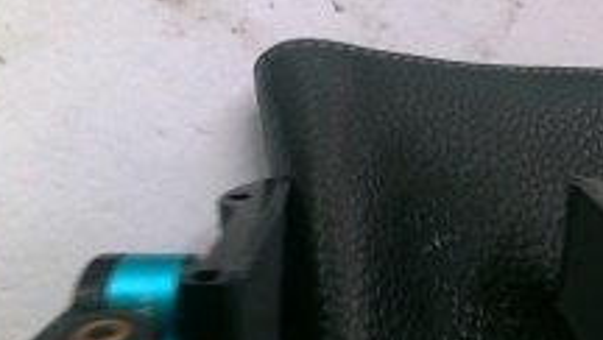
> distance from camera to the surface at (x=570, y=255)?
9.1 cm.
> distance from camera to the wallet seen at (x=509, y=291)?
9.3 cm.
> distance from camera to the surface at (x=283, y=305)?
9.2 cm.
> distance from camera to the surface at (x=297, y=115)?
10.6 cm.
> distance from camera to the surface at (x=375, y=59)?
11.5 cm.
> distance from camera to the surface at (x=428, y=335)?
8.7 cm.
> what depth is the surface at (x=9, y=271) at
10.5 cm.
